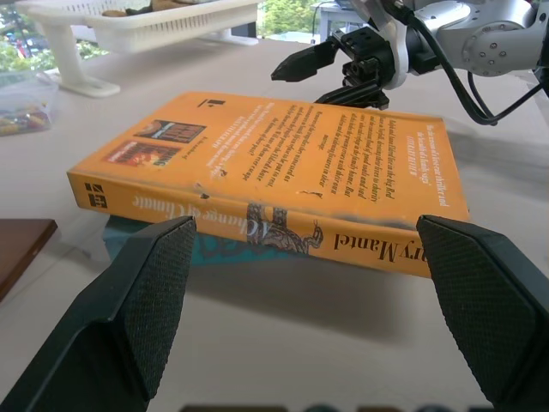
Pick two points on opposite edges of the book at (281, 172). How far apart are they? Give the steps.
Actual span ~ 22.4 cm
Edge pixels: (106, 144), (465, 202)
Apparent span = sqrt((465 - 106)**2 + (202 - 144)**2) = 364 px
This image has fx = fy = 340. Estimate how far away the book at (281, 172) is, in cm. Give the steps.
Distance = focal length * actual span / apparent span = 340 * 22.4 / 364 = 20.9 cm
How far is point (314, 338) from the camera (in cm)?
17.8
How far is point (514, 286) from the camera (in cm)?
6.3
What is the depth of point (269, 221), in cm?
17.1
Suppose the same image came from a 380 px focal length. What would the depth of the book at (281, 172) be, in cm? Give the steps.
Distance = focal length * actual span / apparent span = 380 * 22.4 / 364 = 23.4 cm
